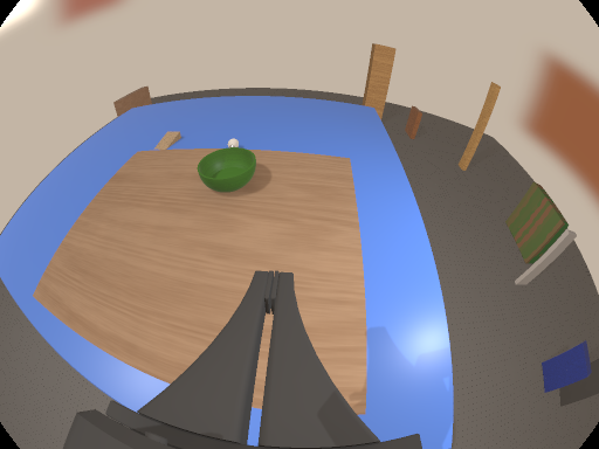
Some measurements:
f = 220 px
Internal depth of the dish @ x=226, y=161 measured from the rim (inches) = 1.4
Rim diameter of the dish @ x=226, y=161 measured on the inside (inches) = 3.7
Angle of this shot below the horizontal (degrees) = 48
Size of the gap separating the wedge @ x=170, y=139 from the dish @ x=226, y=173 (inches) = 7.6
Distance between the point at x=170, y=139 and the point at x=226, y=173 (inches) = 9.8
